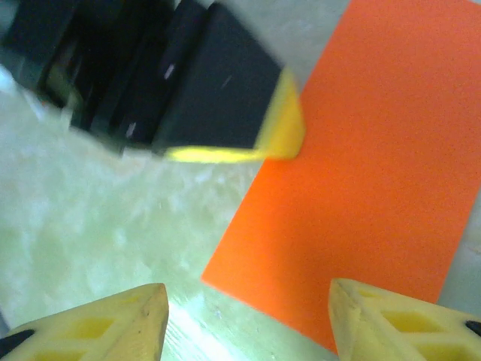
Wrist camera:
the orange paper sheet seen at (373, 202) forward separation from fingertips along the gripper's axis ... 6.6 centimeters.
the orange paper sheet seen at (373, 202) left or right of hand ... Right.
